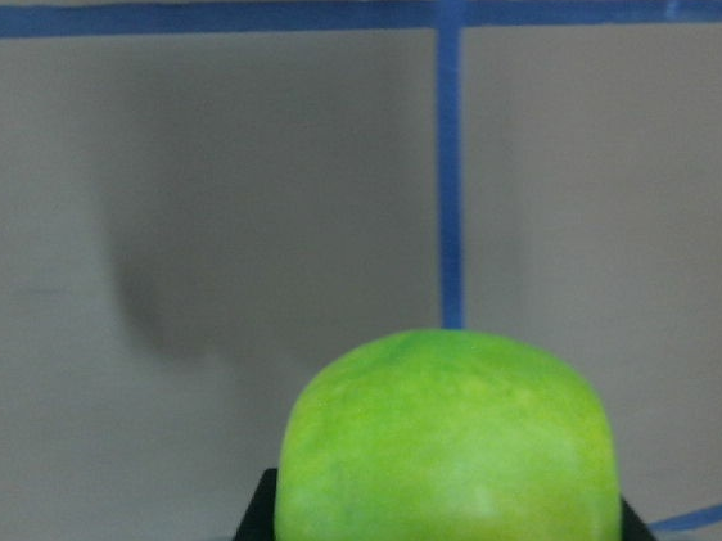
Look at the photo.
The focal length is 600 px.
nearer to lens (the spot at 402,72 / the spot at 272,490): The spot at 272,490
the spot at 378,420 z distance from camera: 0.144m
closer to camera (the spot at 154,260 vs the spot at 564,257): The spot at 154,260
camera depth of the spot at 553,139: 0.239m
